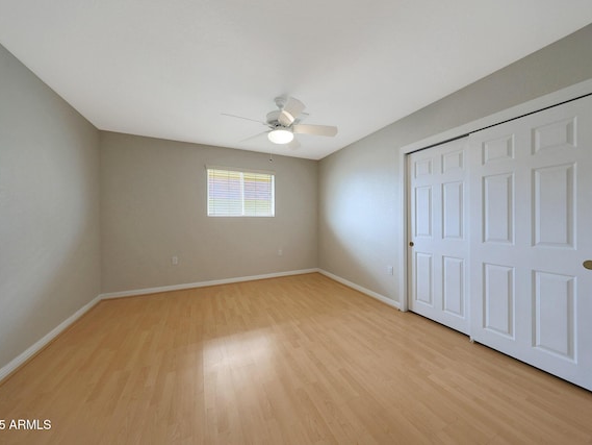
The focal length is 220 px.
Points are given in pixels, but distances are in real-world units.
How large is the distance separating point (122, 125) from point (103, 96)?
85 centimetres

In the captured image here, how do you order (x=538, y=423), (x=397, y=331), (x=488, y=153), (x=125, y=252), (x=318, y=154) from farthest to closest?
(x=318, y=154) → (x=125, y=252) → (x=397, y=331) → (x=488, y=153) → (x=538, y=423)

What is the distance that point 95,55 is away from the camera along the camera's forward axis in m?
1.85

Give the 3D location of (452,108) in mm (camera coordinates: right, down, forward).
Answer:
(1651, -1188, 2150)

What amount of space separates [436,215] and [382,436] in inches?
82.0

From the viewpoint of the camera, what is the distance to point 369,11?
4.38ft

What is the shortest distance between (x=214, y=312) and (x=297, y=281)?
1657 mm

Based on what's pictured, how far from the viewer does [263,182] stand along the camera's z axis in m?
4.41

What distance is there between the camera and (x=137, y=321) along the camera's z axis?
269 centimetres

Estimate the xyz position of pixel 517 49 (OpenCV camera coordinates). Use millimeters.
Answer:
(1721, -1333, 1549)

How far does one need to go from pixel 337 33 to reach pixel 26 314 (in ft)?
11.2

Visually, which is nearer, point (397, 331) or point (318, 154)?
point (397, 331)

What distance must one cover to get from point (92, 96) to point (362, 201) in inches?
142

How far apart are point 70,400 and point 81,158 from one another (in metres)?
2.72

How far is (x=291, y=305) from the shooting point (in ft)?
9.92

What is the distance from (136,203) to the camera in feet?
11.7

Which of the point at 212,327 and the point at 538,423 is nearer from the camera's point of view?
the point at 538,423

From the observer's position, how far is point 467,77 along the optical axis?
74.7 inches

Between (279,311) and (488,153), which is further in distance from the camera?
(279,311)

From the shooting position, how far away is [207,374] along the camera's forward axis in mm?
1734

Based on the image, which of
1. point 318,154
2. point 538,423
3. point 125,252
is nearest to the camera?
point 538,423

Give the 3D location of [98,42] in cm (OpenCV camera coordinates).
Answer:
(-145, -133, 170)

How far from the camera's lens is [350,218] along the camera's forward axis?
3.81 m
